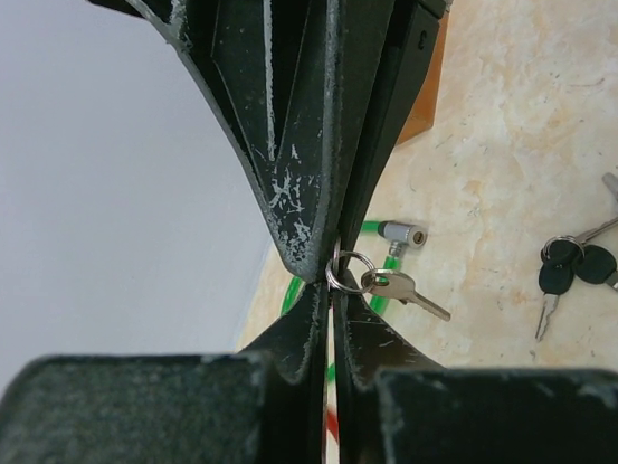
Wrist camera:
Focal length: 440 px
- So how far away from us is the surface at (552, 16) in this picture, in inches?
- Estimated at 14.0 in.
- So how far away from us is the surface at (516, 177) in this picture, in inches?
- Estimated at 13.0 in.
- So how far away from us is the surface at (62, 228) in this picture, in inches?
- Estimated at 24.0 in.
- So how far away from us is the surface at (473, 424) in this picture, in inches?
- Estimated at 1.2 in.
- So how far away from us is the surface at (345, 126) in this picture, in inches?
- Estimated at 4.2 in.
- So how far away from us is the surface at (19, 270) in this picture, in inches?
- Estimated at 23.2 in.
